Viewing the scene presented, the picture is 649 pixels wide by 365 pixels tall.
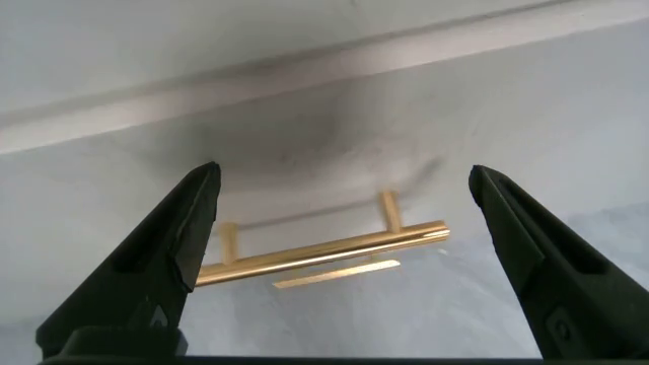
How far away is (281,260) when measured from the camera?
0.657ft
